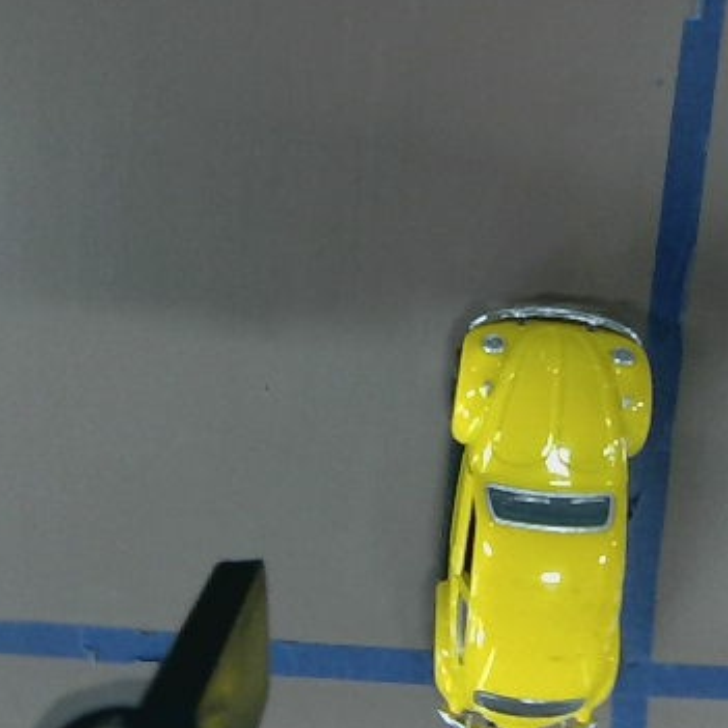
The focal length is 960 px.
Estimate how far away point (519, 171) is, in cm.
24.1
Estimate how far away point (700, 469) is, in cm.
25.4
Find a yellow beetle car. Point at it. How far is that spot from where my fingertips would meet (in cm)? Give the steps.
Where the fingertips would meet: pixel (544, 587), depth ≈ 16.0 cm
Yellow beetle car: pixel (554, 384), depth ≈ 22.3 cm
Forward = object depth - fingertip depth = 22.3 - 16.0 = 6.3 cm
Right of the fingertips ≈ 0.7 cm
Down from the fingertips ≈ -2.4 cm
Distance = √(forward² + right² + down²) = √(6.3² + 0.7² + (-2.4)²) = 6.8 cm
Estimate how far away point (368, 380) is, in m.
0.25
